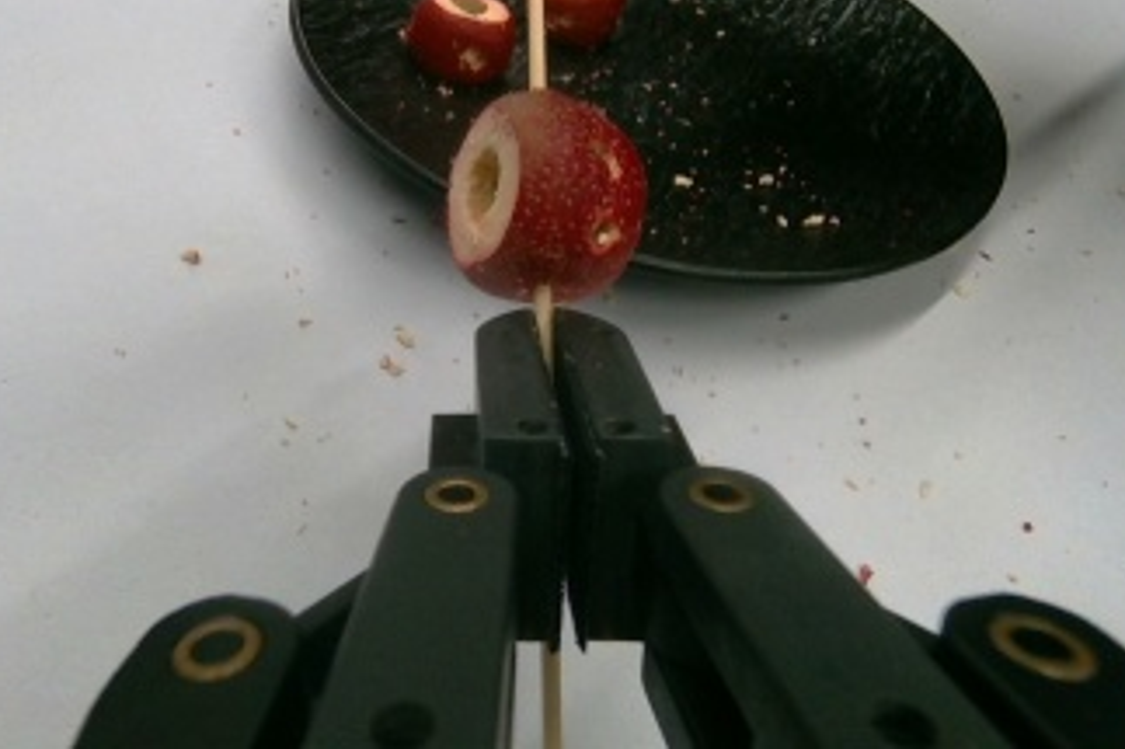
greater camera distance (the plate, the small round red fruit @ (x=464, y=26)) = The plate.
the cored red fruit @ (x=545, y=196) physical width = 2.5 centimetres.
